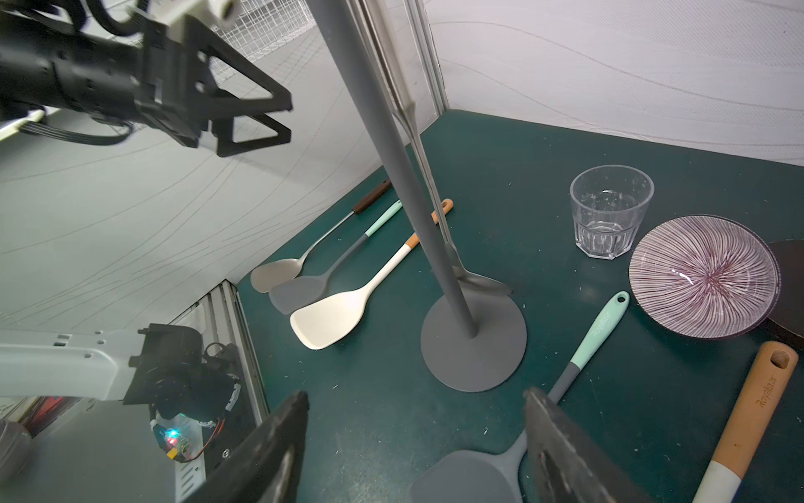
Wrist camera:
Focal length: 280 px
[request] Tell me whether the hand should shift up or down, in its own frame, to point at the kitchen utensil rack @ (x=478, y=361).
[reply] down
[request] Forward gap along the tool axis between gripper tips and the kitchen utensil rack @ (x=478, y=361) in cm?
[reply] 19.5 centimetres
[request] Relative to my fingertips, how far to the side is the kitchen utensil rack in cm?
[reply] 8.1 centimetres to the right
